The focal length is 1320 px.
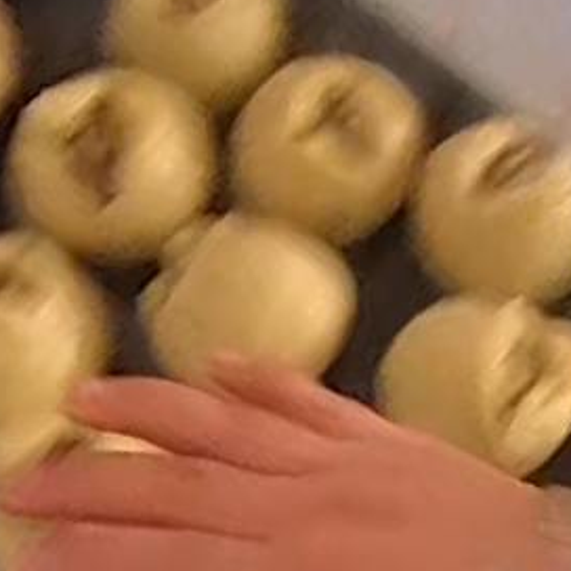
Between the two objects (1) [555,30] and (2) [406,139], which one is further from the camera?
(1) [555,30]

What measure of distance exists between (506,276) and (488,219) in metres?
0.024

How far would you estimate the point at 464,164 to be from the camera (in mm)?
526

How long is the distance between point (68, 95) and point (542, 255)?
0.204m

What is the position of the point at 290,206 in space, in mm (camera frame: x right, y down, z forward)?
(2, -31, 531)

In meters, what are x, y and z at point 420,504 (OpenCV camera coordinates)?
(0.037, 0.059, 0.354)

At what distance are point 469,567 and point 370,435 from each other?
0.048 metres

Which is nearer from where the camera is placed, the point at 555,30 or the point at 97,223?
the point at 97,223

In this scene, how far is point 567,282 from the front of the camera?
1.753ft

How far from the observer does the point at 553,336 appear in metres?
0.497

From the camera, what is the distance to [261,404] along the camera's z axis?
1.238 feet

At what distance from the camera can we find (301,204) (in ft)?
1.742

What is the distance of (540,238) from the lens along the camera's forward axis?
52.8cm

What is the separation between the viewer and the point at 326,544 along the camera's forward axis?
1.127 ft

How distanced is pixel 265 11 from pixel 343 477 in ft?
0.909

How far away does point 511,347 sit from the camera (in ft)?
1.611

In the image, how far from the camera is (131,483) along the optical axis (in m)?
0.353

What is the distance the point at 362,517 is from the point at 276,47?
0.283 meters

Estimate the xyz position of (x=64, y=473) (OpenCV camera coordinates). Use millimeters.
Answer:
(-60, 51, 359)
